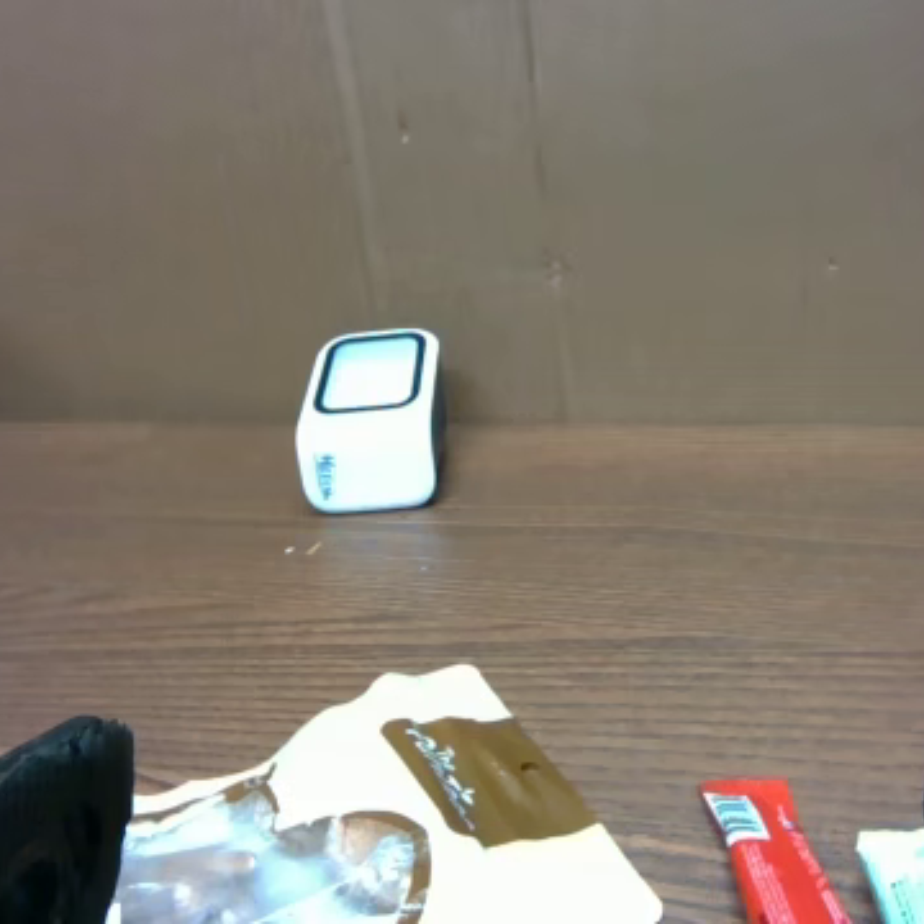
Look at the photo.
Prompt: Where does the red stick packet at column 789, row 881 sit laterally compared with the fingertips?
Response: right by 0.082 metres

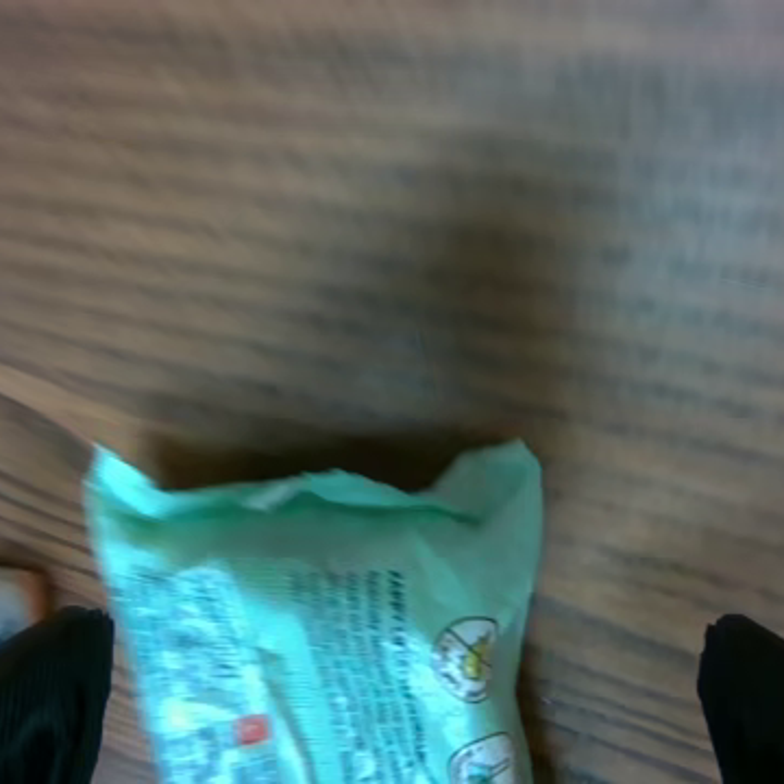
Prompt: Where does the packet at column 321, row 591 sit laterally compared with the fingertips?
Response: left by 0.013 metres

